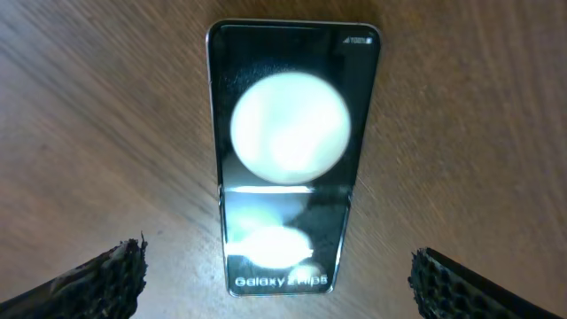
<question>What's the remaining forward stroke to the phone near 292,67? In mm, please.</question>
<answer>58 millimetres</answer>
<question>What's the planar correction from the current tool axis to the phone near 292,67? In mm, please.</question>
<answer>right 4 millimetres, then up 53 millimetres</answer>
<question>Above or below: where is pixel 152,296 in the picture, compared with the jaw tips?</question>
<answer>below</answer>
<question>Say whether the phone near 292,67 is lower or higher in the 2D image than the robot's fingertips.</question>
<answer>higher</answer>
